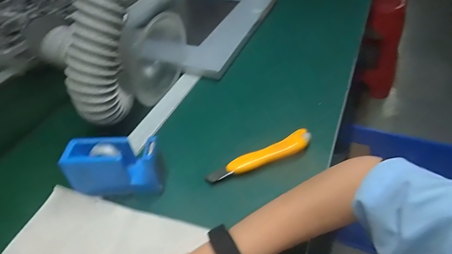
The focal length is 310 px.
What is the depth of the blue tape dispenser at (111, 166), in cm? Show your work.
Opposite edges: (59, 167), (163, 165)
Physical size across the line of sight ≈ 15.0 cm
Size in the image = √((163 - 59)² + (167 - 165)²) = 104 px
Distance = focal length · physical size / size in the image = 310 · 15.0 / 104 = 44.7 cm
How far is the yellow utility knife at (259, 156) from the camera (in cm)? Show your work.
Opposite edges: (207, 182), (311, 134)
Physical size across the line of sight ≈ 17.6 cm
Size in the image = √((311 - 207)² + (182 - 134)²) = 115 px
Distance = focal length · physical size / size in the image = 310 · 17.6 / 115 = 47.4 cm
